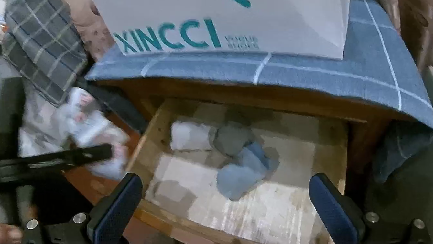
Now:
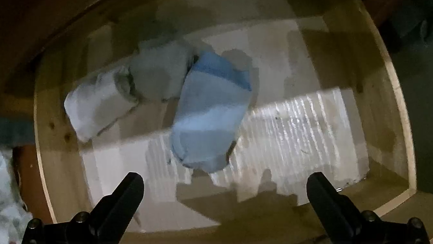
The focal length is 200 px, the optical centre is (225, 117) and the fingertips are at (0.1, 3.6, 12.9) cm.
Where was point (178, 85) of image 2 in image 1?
[236, 151]
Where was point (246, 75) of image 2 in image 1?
[269, 162]
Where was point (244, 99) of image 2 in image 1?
[263, 172]
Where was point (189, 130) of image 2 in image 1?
[227, 171]
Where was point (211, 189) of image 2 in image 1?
[223, 209]
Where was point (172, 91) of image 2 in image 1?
[232, 152]
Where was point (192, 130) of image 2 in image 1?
[228, 172]
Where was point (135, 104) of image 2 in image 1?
[211, 148]
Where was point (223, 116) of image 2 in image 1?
[247, 174]
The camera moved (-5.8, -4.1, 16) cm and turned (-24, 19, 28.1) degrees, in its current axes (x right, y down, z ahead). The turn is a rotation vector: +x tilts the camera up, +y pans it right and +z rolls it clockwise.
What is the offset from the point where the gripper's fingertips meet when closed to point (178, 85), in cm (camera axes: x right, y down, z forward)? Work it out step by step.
In image 1: (236, 151)
Lens distortion: too large to triangulate
Depth ≈ 18.4 cm
Right of the camera ≈ -4.5 cm
Down from the camera ≈ -3.0 cm
Offset = (right, down, depth) - fingertips = (-4.5, -3.0, 18.4) - (0.1, 3.6, 12.9) = (-4.6, -6.6, 5.5) cm
Between the fingers? no
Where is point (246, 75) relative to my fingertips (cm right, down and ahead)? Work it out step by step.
In image 1: (269, 162)
Lens distortion: too large to triangulate
Depth ≈ 18.1 cm
Right of the camera = (x - centre x) * depth / focal length = (246 - 225) * 18.1 / 200 = 1.9 cm
Down from the camera = (y - centre y) * depth / focal length = (75 - 117) * 18.1 / 200 = -3.8 cm
Offset = (right, down, depth) - fingertips = (1.9, -3.8, 18.1) - (0.1, 3.6, 12.9) = (1.8, -7.4, 5.2) cm
Between the fingers? no
